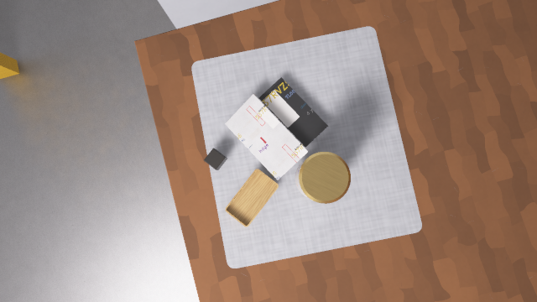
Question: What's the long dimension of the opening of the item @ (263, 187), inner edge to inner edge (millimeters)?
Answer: Approximately 87 mm

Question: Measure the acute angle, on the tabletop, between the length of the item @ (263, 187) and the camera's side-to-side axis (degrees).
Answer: Approximately 52 degrees

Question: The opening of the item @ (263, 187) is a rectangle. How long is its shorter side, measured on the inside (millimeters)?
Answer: Approximately 46 mm

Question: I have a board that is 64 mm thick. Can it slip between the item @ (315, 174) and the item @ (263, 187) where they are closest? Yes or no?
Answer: No

